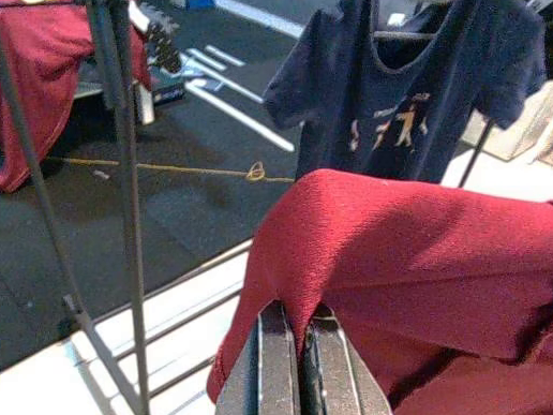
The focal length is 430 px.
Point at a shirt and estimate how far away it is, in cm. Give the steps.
Location: (383, 108)
Opposite edges: (267, 89), (537, 89)
Span in pixels = 537 - 267 = 270 px
Physical span ≈ 46.0 cm
Depth = focal length · physical span / span in pixels = 430 · 46.0 / 270 = 73.3 cm
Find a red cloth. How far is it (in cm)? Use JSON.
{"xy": [462, 292], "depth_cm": 12.8}
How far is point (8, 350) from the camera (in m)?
0.965
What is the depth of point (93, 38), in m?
0.364
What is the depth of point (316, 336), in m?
0.083
